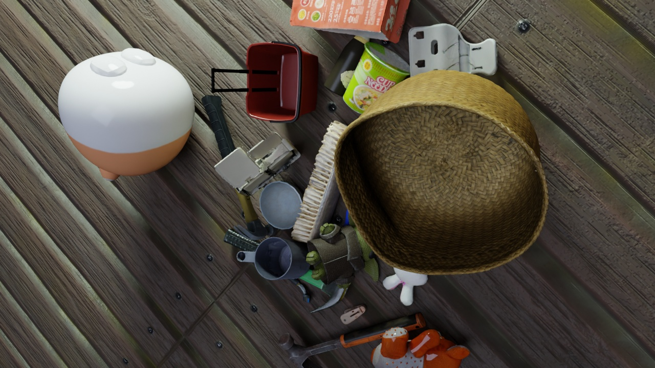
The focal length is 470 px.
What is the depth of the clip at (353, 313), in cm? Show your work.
Opposite edges: (341, 321), (365, 305)
Actual size across the line of sight: about 6.1 cm
Apparent size = sqrt((365 - 341)^2 + (321 - 305)^2) = 29 px
Distance from the camera = focal length * actual size / apparent size = 470 * 6.1 / 29 = 98.9 cm
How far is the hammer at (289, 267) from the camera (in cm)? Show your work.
Opposite edges: (229, 229), (336, 303)
Actual size across the line of sight: about 28.8 cm
Apparent size = sqrt((336 - 229)^2 + (303 - 229)^2) = 130 px
Distance from the camera = focal length * actual size / apparent size = 470 * 28.8 / 130 = 104.1 cm
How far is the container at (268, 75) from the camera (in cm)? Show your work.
Opposite edges: (210, 84), (318, 84)
Actual size across the line of sight: about 20.1 cm
Apparent size = 318 - 210 = 108 px
Distance from the camera = focal length * actual size / apparent size = 470 * 20.1 / 108 = 87.5 cm
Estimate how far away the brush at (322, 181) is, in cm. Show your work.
Opposite edges: (343, 123), (305, 242)
Actual size across the line of sight: about 25.1 cm
Apparent size = sqrt((343 - 305)^2 + (242 - 123)^2) = 125 px
Distance from the camera = focal length * actual size / apparent size = 470 * 25.1 / 125 = 94.4 cm
